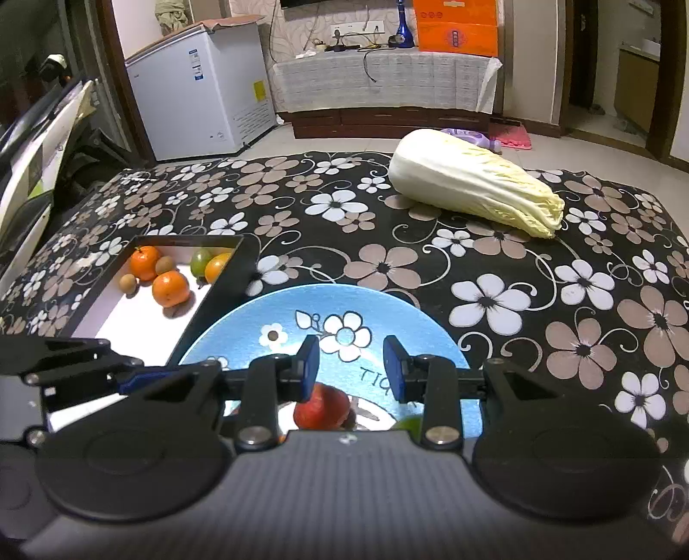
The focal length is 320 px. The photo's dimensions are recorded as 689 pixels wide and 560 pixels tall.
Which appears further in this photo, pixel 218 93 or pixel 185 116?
pixel 185 116

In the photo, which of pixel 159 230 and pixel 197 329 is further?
pixel 159 230

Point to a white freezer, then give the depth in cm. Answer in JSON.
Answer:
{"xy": [203, 86], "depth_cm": 152.6}

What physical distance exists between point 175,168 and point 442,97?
1.373 metres

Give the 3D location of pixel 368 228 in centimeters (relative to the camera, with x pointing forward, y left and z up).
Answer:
(35.4, -2.1, 4.0)

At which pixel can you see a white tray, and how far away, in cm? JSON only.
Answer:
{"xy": [129, 310], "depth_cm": 29.8}

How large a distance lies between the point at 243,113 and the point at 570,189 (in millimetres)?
1934

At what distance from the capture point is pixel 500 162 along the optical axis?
30.6cm

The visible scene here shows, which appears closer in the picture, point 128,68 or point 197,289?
point 197,289

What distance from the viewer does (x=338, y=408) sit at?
0.175 metres

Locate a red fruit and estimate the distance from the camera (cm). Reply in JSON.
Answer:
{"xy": [323, 407], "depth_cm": 17.2}

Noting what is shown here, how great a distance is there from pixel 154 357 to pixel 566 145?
2213 millimetres

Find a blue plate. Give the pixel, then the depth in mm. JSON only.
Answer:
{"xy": [241, 328], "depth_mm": 238}

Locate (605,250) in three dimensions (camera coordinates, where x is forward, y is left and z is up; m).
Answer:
(0.280, -0.292, 0.016)

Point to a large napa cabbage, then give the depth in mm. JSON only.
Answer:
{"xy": [474, 190], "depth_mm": 311}

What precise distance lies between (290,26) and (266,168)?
74.76 inches

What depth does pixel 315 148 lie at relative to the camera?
1.739 meters

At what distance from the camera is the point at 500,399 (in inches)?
2.60

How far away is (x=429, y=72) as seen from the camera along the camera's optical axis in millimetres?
1371

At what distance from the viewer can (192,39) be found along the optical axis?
4.288 feet

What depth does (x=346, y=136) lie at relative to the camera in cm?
179.5

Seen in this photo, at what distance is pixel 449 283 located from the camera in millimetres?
281
